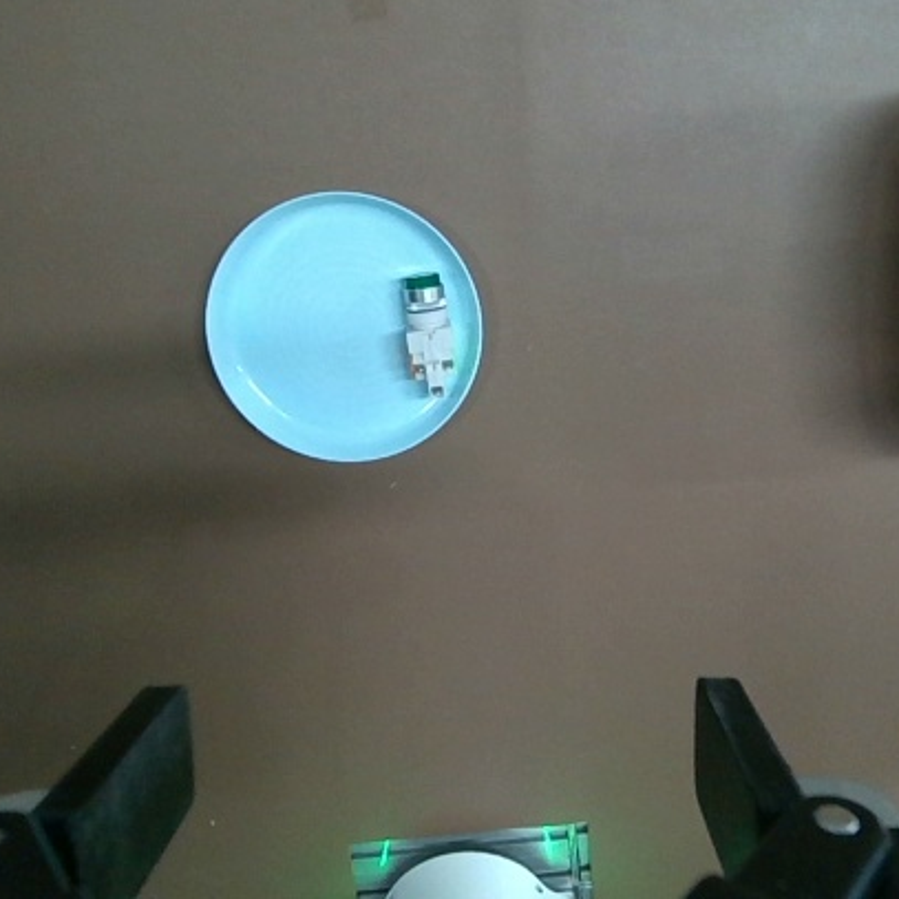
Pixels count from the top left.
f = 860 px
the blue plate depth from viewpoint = 58.5 cm.
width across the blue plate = 18.4 cm.
